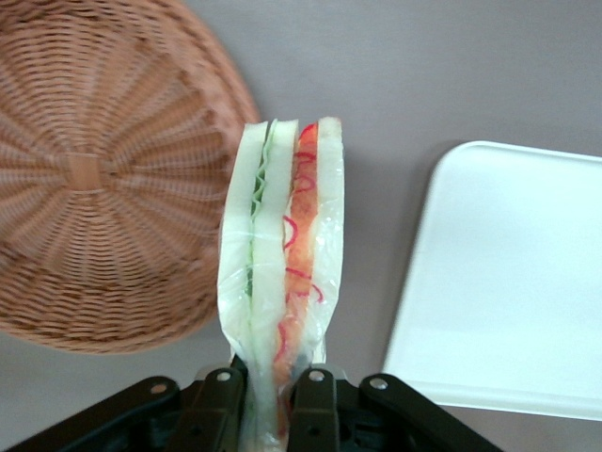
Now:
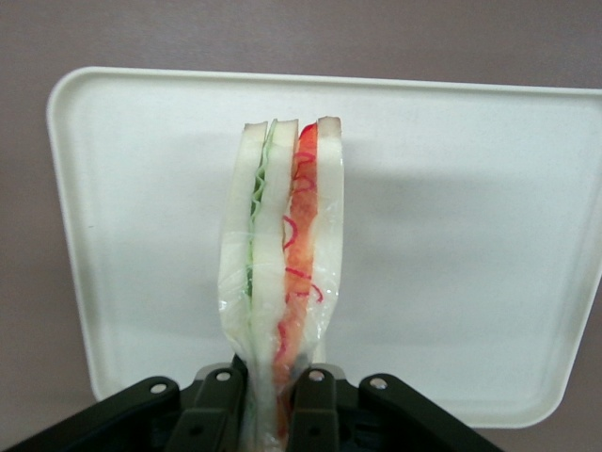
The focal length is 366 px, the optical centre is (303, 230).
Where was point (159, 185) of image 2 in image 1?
[486, 224]
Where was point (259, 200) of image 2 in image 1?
moved
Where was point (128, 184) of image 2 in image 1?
[463, 221]
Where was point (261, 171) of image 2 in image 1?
moved
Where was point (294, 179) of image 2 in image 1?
moved
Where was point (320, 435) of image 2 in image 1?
on the gripper
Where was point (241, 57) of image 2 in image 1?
[582, 138]
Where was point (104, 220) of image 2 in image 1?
[434, 247]
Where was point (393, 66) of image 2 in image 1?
out of view
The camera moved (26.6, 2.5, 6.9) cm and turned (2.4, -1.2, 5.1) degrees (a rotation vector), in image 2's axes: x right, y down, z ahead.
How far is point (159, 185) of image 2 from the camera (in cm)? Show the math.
Match in image 1: (486, 224)
Lens distortion: small
Corrected for the turn = (486, 224) rotated by (-2.4, 1.2, -5.1) degrees = (495, 223)
Shift in x = 495 - 159 = 336 px
Pixels from centre = 495 - 303 = 192 px
Depth = (focal length * move right - pixels from centre * move ahead) / shift = (366 * 26.6 - 192 * 6.9) / 336 = (9735.6 - 1324.8) / 336 = 8410.8 / 336 = 25.0 cm
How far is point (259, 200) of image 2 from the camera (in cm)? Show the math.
Match in image 1: it moved, so can't triangulate
Depth: about 13.9 cm
